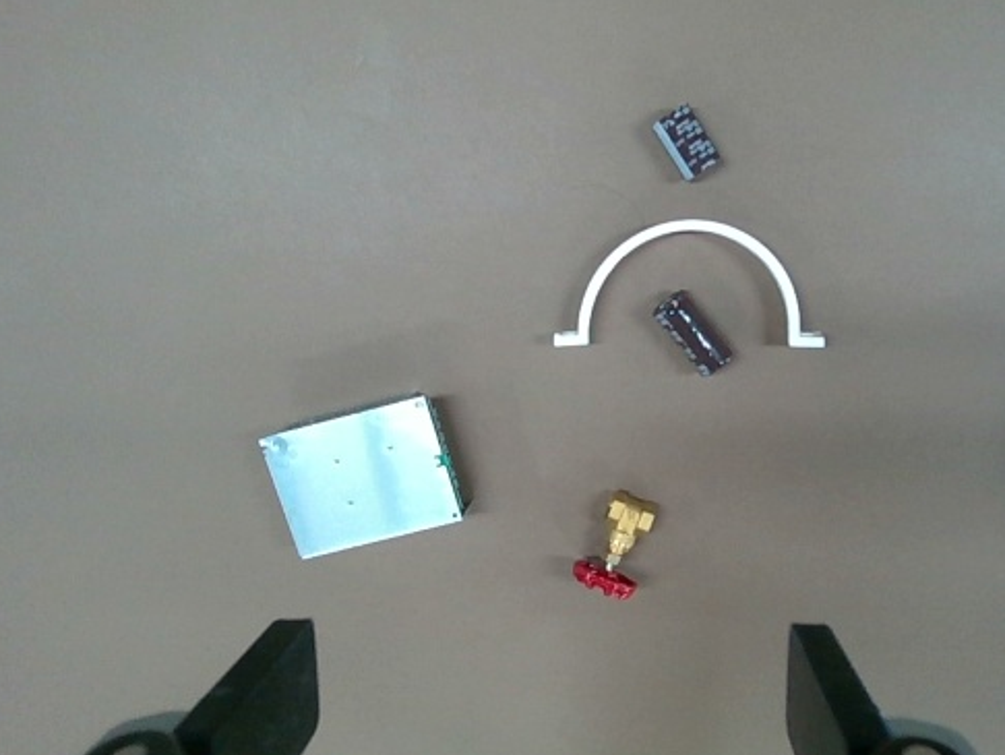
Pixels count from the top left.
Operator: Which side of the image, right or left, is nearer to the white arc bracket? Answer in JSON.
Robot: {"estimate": "right"}
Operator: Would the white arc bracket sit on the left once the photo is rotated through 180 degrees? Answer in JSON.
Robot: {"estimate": "yes"}
